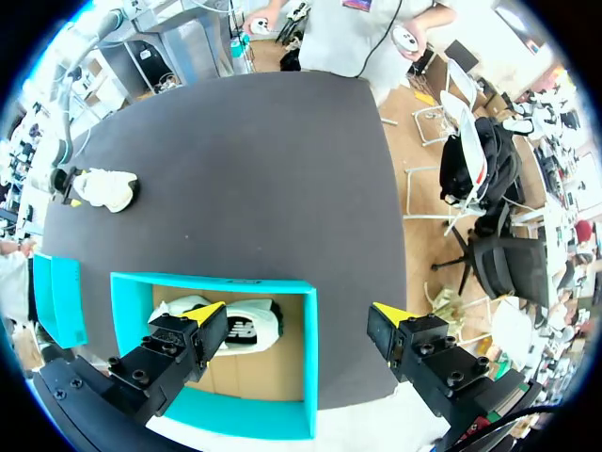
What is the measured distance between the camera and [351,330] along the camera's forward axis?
0.376 metres

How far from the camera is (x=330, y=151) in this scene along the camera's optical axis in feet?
1.483

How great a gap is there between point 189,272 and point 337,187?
1.243 feet

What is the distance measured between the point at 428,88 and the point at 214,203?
8.816 ft

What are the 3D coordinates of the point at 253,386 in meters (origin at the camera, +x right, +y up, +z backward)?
(-0.102, -0.346, -0.333)

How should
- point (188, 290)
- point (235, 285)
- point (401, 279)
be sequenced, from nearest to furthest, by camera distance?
point (235, 285) → point (188, 290) → point (401, 279)

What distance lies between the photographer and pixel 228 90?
483 mm

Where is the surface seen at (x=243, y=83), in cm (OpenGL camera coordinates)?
(-18.0, 47.1, -49.1)

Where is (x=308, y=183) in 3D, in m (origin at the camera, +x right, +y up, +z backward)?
(0.021, 0.105, -0.433)

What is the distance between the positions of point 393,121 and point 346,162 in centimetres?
144.1

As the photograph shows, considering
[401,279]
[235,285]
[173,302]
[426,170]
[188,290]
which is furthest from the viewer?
[426,170]

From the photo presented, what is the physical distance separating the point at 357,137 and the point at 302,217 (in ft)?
0.880

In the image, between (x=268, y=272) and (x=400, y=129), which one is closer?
(x=268, y=272)

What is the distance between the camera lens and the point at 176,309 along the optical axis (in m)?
0.308

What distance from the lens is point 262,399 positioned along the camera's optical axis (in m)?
0.326

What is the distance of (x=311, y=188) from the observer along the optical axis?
0.431 meters

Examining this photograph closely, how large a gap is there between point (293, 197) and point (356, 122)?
287mm

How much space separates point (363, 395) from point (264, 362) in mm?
263

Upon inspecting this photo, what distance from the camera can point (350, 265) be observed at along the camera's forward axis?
1.324 ft

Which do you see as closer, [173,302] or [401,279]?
[173,302]

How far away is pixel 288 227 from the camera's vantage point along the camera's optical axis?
412mm

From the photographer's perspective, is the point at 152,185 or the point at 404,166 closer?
the point at 152,185

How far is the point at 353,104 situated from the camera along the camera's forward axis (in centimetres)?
49.1
